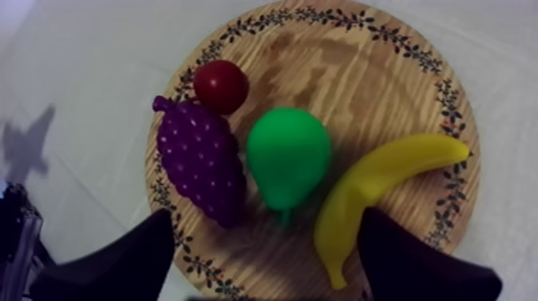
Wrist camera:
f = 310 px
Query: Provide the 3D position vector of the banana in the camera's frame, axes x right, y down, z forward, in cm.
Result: 7.6, 2.9, 23.3
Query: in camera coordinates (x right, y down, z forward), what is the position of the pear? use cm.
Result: 0.8, 0.4, 23.4
